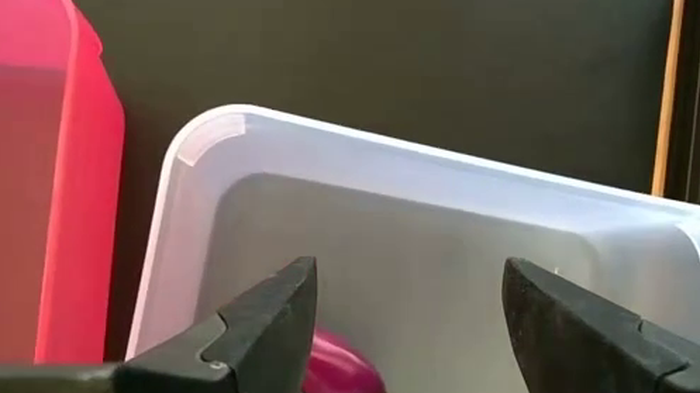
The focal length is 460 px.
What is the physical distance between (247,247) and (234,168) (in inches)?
1.31

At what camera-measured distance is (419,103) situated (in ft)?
0.68

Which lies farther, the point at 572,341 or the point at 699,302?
the point at 699,302

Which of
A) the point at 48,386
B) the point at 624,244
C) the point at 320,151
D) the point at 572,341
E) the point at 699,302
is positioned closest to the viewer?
the point at 48,386

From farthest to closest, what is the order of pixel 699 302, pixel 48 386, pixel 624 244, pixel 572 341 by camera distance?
pixel 624 244, pixel 699 302, pixel 572 341, pixel 48 386

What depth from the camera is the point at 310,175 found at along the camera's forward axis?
190 mm

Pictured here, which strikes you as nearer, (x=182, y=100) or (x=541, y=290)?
(x=541, y=290)

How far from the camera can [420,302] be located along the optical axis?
0.659 ft

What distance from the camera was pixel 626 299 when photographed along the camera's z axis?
0.689ft

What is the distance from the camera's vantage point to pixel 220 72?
0.620 ft

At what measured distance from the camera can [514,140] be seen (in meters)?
0.22

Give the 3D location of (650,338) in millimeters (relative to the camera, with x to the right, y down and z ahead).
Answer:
(44, 21, 66)

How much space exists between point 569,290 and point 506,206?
4.81 inches

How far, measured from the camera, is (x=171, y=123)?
184mm

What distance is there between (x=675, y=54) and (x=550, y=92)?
7.9 cm

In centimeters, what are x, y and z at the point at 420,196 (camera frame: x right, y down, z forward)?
(3.1, 0.0, 20.2)

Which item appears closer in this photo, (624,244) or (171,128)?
(171,128)

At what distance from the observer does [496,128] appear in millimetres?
216

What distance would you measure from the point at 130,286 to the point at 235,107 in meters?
0.10

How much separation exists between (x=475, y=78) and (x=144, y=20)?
146 millimetres

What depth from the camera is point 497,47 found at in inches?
8.56

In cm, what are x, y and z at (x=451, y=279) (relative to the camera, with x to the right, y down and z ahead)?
(4.6, 3.7, 20.4)

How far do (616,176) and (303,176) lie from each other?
0.523 feet
